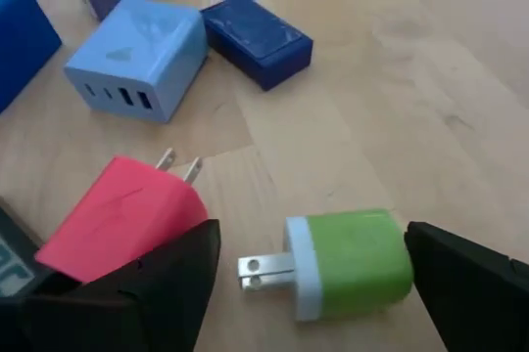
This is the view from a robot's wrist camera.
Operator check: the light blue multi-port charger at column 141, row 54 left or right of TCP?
left
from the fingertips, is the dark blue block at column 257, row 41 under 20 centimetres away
yes
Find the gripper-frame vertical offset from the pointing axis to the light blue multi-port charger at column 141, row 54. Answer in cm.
up 5.8 centimetres
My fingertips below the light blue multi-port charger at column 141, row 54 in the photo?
yes
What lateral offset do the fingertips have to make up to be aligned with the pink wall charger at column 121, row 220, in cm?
left 5.8 centimetres
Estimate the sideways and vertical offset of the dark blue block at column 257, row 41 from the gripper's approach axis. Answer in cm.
left 2.3 centimetres / up 6.5 centimetres
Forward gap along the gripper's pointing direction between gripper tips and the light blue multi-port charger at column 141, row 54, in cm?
6.2 centimetres
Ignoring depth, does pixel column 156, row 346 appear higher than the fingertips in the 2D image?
no
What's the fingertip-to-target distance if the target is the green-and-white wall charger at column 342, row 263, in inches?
0.7 inches
